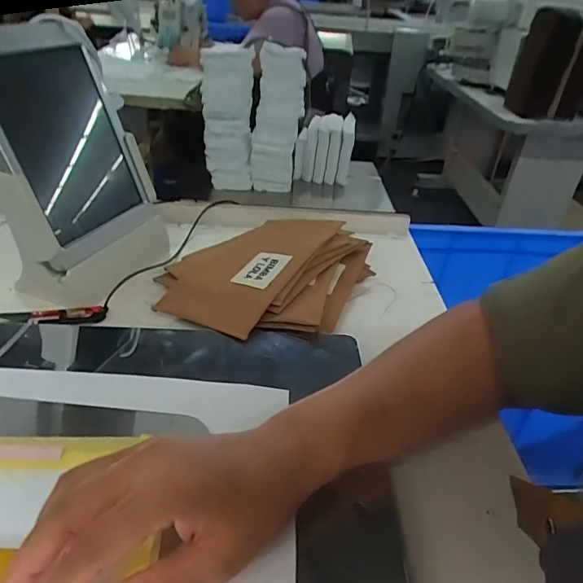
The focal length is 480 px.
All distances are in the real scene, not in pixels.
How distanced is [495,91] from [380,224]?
1.769 metres

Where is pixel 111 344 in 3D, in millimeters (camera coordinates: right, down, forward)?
(-164, 48, 434)

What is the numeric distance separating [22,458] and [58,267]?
0.654 feet

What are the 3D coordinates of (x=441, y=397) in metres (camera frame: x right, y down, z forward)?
(0.104, 0.074, 0.330)

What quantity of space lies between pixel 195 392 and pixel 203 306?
9.5 centimetres

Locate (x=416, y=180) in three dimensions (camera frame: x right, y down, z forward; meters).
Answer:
(0.709, -0.631, 2.711)

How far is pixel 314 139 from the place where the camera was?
160.5 cm

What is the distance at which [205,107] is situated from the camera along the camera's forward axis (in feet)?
4.897

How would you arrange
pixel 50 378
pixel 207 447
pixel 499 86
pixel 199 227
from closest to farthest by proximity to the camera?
pixel 207 447
pixel 50 378
pixel 199 227
pixel 499 86

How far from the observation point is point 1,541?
0.891 ft

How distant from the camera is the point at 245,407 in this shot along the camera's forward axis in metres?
0.377

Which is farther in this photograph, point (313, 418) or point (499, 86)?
point (499, 86)

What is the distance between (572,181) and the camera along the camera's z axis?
2.162 m

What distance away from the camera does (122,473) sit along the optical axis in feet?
0.775

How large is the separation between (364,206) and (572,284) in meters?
1.523

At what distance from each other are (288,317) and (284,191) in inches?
48.86

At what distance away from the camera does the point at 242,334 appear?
42.3cm

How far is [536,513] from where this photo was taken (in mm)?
249

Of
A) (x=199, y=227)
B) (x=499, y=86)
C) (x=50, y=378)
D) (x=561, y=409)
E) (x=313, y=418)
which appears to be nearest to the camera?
(x=313, y=418)

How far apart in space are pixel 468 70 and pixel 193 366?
2.074m

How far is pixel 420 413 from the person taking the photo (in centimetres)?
33.5

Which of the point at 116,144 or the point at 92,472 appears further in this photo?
the point at 116,144

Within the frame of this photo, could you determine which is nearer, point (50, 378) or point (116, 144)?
point (50, 378)
